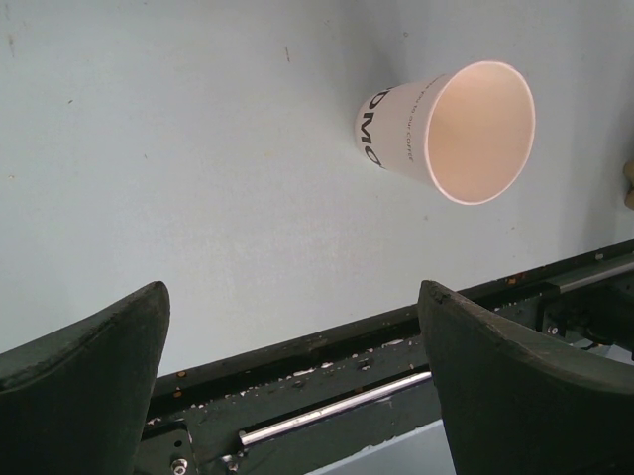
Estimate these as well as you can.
camera to point (112, 427) distance pls
Give it in millimetres. Return JSON. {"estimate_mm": 100}
Depth check: which is nearer the camera, point (410, 448) or point (318, 178)? Return JSON. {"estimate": "point (318, 178)"}
Quick one: depth of point (578, 113) (millimetres)? Return JSON. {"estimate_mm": 458}
What's the camera's distance to point (414, 336) (millimetres)? Return JSON. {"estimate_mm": 443}
camera to point (151, 268) distance pls
Give it in millimetres. Return JSON. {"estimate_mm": 313}
How far is point (569, 287) from me, looking through this camera (millimetres)? Return JSON. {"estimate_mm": 524}
